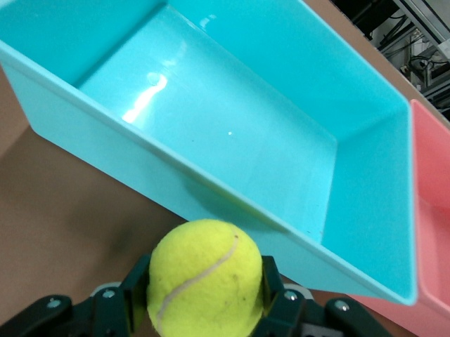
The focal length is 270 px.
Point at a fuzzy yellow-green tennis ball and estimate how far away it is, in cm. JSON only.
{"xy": [204, 293], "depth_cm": 12.1}
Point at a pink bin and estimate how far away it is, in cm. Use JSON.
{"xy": [427, 319], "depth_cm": 25.4}
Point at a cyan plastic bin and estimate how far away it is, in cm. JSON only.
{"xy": [233, 110], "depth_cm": 31.7}
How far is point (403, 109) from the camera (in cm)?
32.3
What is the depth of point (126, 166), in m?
0.189
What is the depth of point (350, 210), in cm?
30.1
